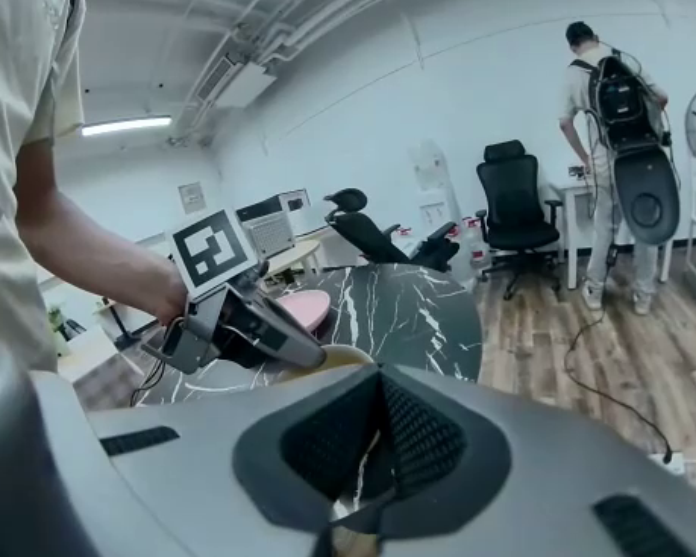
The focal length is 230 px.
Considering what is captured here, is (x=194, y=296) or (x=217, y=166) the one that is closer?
(x=194, y=296)

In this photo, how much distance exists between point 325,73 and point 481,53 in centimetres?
173.1

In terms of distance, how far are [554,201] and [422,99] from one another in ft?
4.787

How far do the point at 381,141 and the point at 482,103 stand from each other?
104.2 centimetres

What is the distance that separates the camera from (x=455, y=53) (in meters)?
1.302

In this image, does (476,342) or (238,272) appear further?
(476,342)

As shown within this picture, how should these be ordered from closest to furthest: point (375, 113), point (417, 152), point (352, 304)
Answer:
point (352, 304) → point (417, 152) → point (375, 113)

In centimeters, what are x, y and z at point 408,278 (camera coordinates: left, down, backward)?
(-15.8, 0.1, -58.5)

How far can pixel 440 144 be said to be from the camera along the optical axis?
1752 mm

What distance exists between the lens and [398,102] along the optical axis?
1.795 meters

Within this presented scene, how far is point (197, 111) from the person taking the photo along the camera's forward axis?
9.349 ft

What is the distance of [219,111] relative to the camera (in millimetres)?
3187

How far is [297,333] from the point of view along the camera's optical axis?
0.233 meters

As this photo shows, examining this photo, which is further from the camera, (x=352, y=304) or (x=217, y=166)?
(x=217, y=166)

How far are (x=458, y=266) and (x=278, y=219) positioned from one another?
4.574 feet

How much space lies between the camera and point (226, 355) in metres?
0.241

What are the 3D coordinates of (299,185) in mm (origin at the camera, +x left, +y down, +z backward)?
(686, -1250, -2976)

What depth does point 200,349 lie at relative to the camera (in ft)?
0.652

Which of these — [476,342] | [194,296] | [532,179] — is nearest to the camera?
[194,296]

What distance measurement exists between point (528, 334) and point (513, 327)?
0.111m

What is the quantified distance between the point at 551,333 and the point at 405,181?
1.804m

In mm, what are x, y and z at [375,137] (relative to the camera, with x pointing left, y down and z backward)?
(-253, -1450, -2084)

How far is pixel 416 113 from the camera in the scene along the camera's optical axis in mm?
1745
